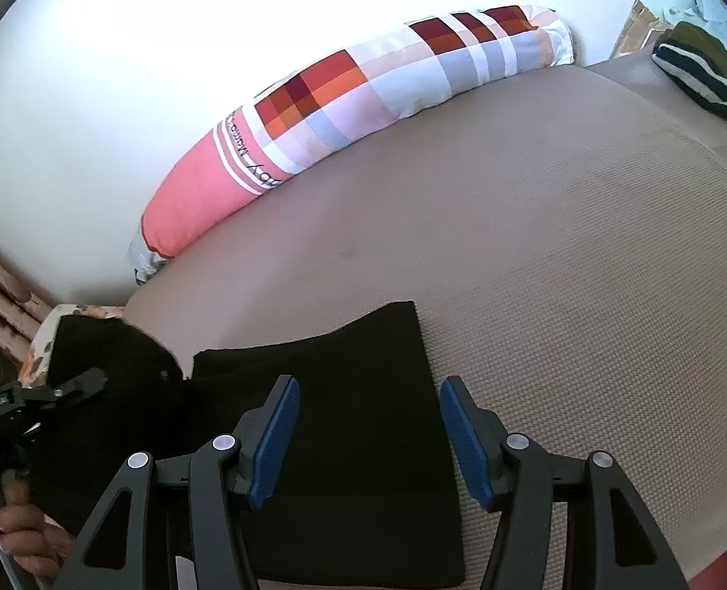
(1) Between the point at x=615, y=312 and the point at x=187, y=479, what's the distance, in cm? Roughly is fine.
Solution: 24 cm
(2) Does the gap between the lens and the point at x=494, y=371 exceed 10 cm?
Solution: yes
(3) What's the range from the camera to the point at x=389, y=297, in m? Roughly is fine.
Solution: 0.26 m
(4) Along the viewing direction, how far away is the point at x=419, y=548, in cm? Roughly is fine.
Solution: 13 cm
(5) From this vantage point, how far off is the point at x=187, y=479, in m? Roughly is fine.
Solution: 0.06 m
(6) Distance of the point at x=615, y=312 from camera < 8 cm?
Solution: no
